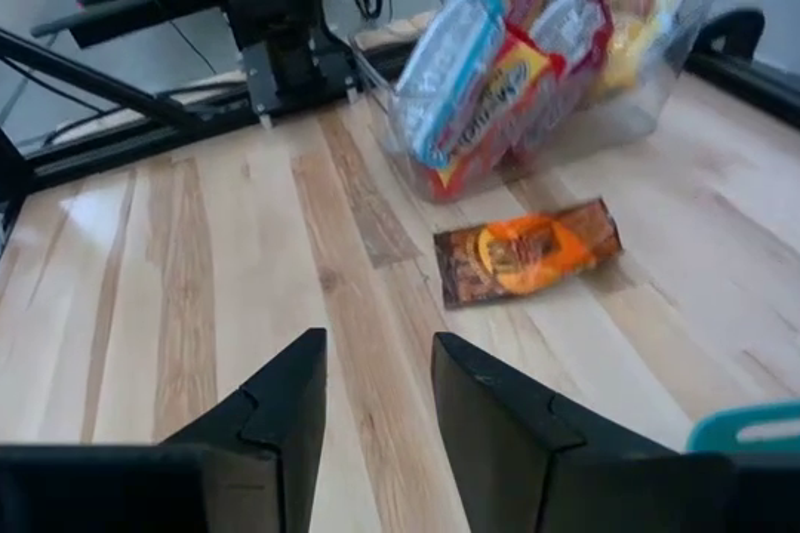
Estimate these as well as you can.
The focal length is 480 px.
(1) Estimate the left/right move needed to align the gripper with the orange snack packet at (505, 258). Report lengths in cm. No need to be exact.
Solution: Right 11 cm.
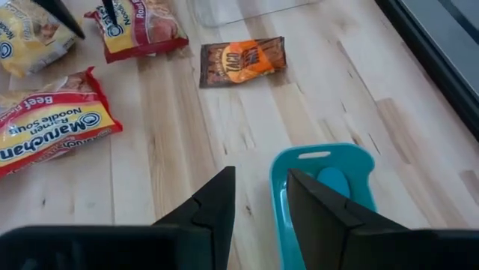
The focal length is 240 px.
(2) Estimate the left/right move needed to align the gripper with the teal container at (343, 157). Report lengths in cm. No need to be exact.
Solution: Right 10 cm.
